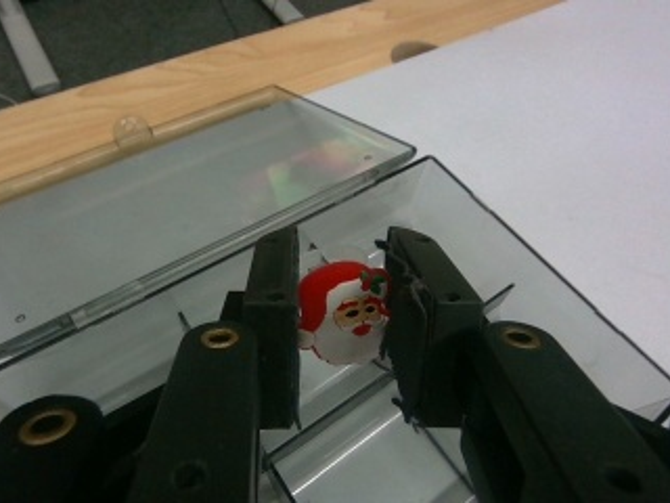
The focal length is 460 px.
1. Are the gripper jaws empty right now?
No, there's something held between them.
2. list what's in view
Gripper, Santa piece, clear divided box with lid, white sheet, wooden table
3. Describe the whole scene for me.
A black two-finger gripper is holding a small Santa face piece above an open clear plastic box with dividers. The box sits with its lid folded back on a wood-toned table partly covered by a white sheet. A dark floor shows past the table edge.
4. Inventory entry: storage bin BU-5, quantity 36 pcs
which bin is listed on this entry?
BU-5
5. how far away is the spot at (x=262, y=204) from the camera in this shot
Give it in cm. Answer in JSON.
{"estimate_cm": 22.1}
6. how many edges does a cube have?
12 edges
